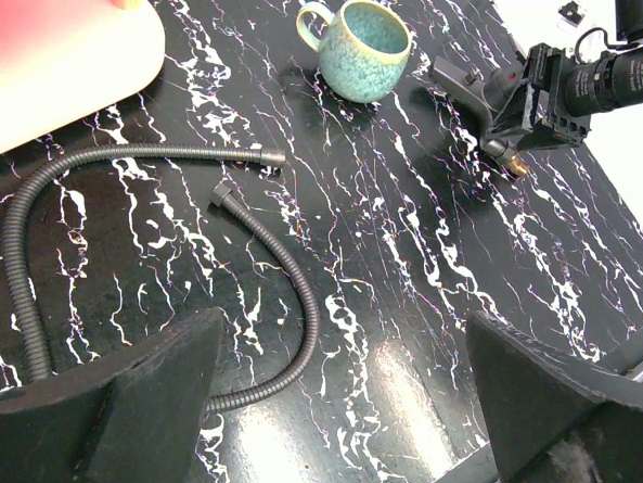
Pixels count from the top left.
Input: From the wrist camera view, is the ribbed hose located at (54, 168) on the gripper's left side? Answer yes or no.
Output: Yes.
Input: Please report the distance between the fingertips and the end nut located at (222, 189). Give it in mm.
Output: 302 mm.
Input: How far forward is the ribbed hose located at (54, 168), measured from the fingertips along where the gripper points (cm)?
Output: 21.8 cm.
